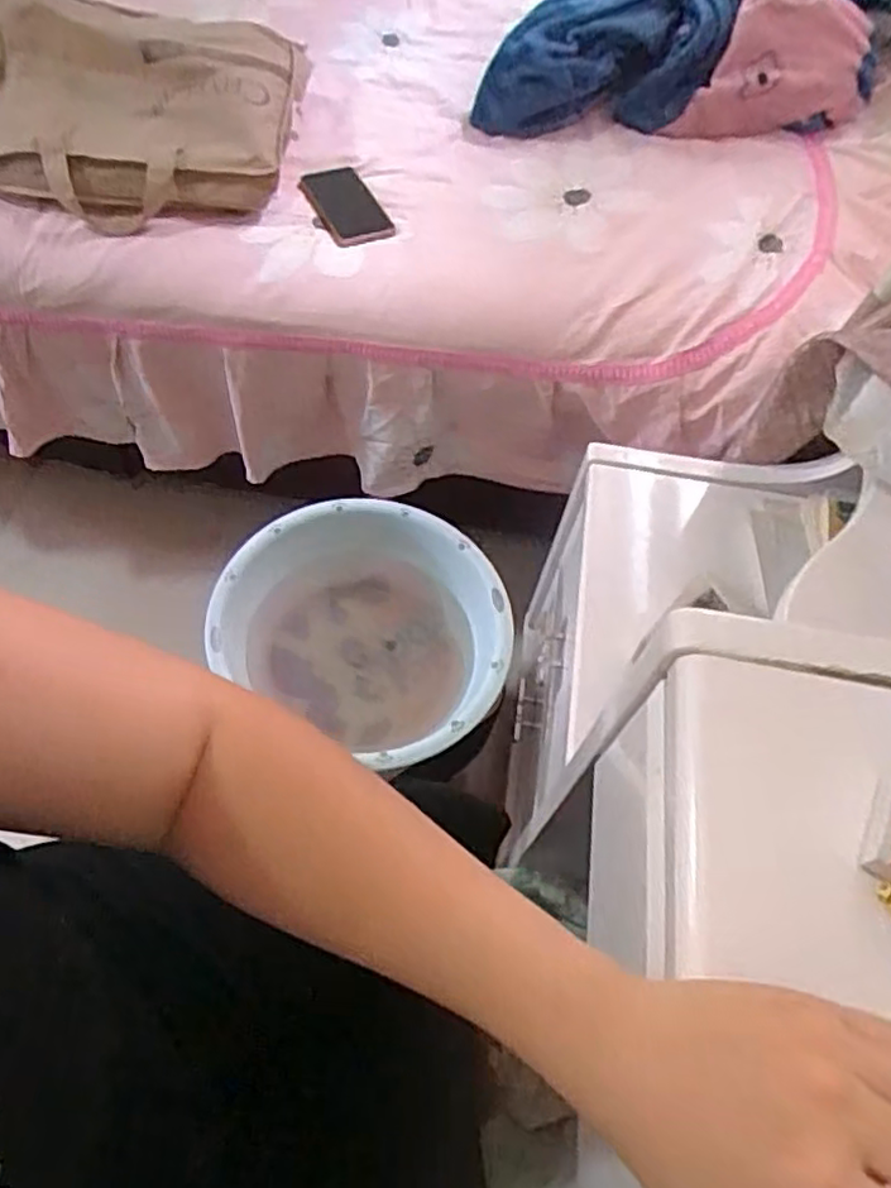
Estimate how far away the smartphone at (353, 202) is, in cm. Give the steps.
Edge pixels: (318, 172), (370, 242)
Physical span across the view ≈ 11.4 cm
Span in the image = √((370 - 318)² + (242 - 172)²) = 87 px
Focal length ≈ 790 px
Distance from the camera = focal length · physical span / span in the image = 790 · 11.4 / 87 = 103.5 cm
